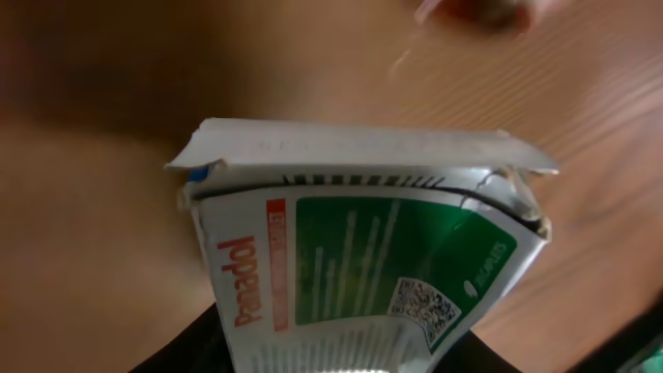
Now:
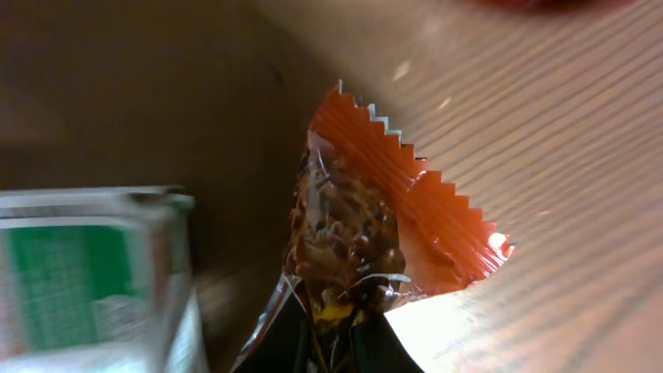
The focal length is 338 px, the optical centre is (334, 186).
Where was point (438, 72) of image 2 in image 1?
[408, 77]
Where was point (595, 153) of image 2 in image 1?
[496, 125]
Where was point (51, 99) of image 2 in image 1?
[191, 98]
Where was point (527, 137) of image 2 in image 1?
[458, 115]
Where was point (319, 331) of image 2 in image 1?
moved
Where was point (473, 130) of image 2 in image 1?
[428, 112]
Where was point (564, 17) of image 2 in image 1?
[477, 44]
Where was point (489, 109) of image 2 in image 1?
[436, 99]
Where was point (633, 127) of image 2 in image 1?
[517, 109]
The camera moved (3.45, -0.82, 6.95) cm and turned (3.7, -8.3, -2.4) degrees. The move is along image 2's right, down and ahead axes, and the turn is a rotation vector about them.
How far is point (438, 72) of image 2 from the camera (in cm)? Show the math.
Match in image 1: (408, 77)
Lens distortion: small
Without the rotation = (408, 77) rotated by (-3.7, 8.3, 2.4) degrees = (464, 101)
Disparity in y = 101 − 72 = 29 px
Pixels from centre = 101 − 186 = -85 px
Depth = (focal length × move down − pixels from centre × move ahead) ÷ disparity = (338 × (-0.82) − (-85) × 6.95) ÷ 29 = (-277.16 − (-590.75)) ÷ 29 = 313.59 ÷ 29 = 10.8 cm
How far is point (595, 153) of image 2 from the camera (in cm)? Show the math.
Match in image 1: (496, 125)
Lens distortion: small
Without the rotation = (496, 125) rotated by (-3.7, 8.3, 2.4) degrees = (561, 151)
Disparity in x = 561 − 595 = -34 px
Pixels from centre = 561 − 334 = 227 px
Depth = (focal length × move right − pixels from centre × move ahead) ÷ disparity = (338 × 3.45 − 227 × 6.95) ÷ (-34) = (1166.1 − 1577.65) ÷ (-34) = -411.55 ÷ (-34) = 12.1 cm
